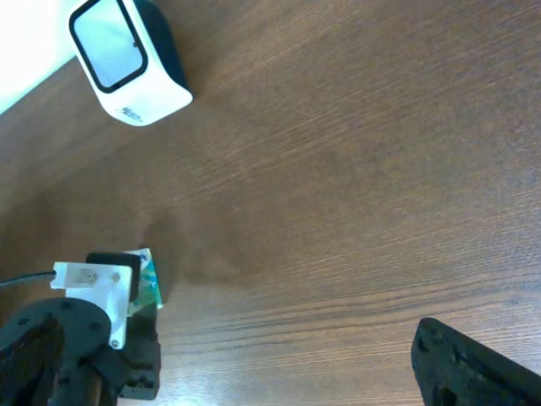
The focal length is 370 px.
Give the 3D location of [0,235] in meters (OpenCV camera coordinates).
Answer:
(-0.443, 0.053, 0.558)

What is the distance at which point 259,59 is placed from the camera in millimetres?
378

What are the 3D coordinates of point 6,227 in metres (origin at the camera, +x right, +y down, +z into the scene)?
(-0.427, 0.039, 0.551)

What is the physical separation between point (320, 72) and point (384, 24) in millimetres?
67

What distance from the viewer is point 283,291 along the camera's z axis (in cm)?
37.6

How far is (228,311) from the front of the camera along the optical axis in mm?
401

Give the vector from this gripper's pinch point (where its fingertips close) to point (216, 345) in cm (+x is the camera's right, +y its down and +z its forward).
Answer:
(-5.2, 12.6, 31.4)

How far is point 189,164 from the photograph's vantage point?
41.4 centimetres

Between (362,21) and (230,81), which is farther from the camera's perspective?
(230,81)

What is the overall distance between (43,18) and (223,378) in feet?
1.540

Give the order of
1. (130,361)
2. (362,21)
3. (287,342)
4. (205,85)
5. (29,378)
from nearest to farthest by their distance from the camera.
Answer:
(29,378) → (130,361) → (362,21) → (287,342) → (205,85)

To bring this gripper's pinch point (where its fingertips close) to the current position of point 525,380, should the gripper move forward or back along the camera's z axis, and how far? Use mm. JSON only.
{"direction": "back", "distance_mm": 28}

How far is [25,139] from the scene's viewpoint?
1.722 feet

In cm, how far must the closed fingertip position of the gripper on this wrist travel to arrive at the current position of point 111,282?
22.7

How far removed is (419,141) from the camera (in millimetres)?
325

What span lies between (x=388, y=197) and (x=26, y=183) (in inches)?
20.32

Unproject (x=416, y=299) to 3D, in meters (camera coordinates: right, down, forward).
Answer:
(0.126, 0.084, 0.330)

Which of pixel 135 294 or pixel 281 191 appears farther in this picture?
pixel 281 191

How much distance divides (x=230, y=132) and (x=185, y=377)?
291mm

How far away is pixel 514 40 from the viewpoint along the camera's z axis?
29.9 cm

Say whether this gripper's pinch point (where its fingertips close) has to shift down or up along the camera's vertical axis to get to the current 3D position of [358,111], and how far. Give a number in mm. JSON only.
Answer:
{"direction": "up", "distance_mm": 119}

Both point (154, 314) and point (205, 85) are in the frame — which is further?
point (205, 85)

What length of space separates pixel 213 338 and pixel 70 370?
0.233 m

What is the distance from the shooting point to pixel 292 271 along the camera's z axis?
0.372 metres

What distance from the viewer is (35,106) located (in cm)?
51.3

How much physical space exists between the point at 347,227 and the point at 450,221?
0.084 metres

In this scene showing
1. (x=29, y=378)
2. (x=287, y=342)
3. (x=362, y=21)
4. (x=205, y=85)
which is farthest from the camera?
(x=205, y=85)
